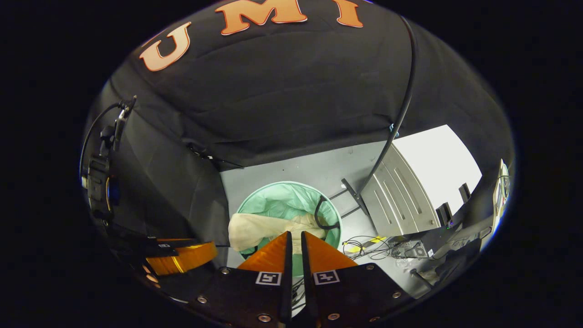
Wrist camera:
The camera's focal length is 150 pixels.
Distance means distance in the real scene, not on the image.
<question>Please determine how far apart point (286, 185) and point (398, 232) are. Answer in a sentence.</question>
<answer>The real-world distance between point (286, 185) and point (398, 232) is approximately 0.585 metres.</answer>
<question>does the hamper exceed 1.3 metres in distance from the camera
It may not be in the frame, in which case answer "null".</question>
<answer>No.</answer>
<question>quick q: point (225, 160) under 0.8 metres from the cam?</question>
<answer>No.</answer>
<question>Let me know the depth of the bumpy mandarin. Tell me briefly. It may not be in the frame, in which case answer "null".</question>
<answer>null</answer>
